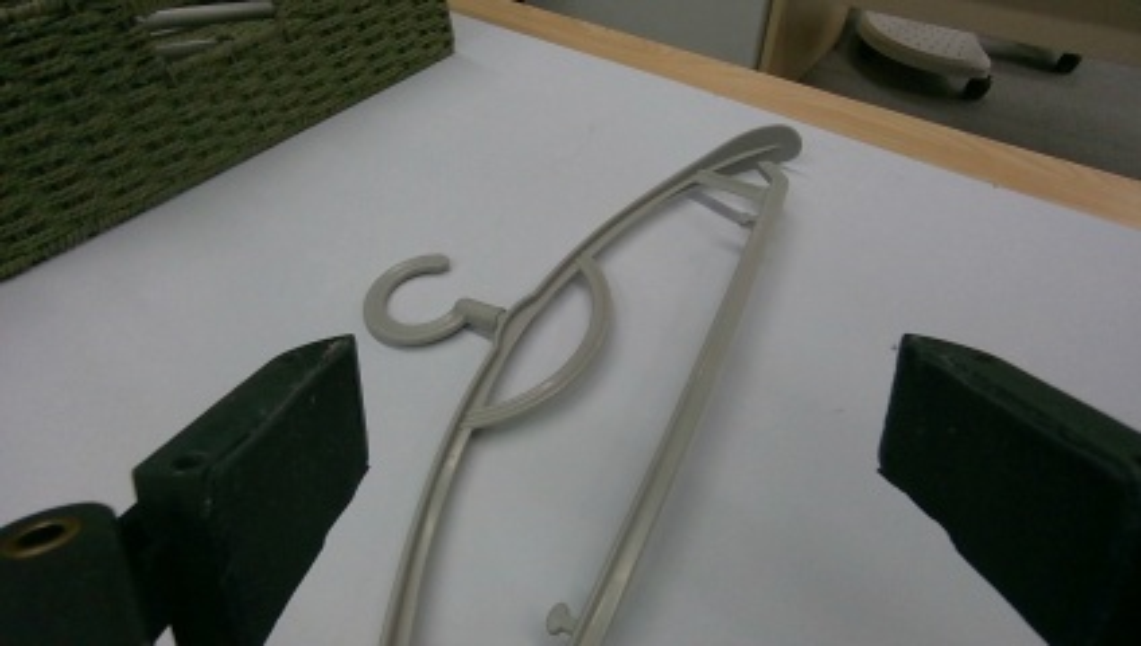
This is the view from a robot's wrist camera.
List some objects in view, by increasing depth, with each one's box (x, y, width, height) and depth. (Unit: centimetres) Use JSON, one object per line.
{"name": "green woven basket", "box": [0, 0, 452, 280], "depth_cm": 33.9}
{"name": "gray plastic clothes hanger", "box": [363, 127, 439, 519], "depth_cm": 37.8}

